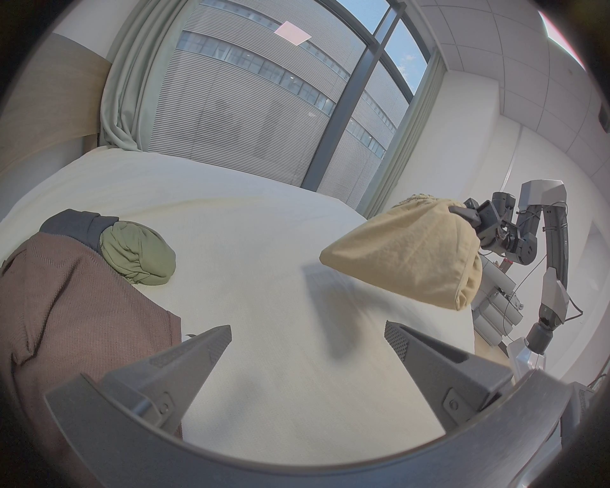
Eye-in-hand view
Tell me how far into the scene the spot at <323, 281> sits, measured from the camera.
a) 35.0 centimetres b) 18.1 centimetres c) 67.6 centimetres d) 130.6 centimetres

a

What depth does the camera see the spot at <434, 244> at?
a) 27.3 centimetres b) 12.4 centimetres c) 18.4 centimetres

c

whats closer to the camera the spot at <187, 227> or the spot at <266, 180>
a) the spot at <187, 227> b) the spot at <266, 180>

a

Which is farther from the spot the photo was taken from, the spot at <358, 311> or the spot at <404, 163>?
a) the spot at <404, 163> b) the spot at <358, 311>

a

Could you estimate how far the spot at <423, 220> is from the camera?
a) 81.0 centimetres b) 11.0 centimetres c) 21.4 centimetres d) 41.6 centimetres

c

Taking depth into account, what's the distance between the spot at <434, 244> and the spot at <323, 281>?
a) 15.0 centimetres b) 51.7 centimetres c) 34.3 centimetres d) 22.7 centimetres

d

